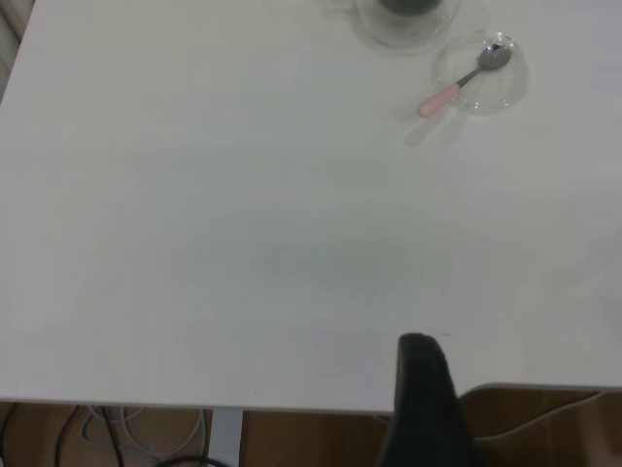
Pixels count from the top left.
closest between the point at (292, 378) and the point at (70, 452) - The point at (292, 378)
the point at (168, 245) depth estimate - 504 millimetres
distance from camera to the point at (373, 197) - 521 millimetres
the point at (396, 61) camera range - 585 millimetres
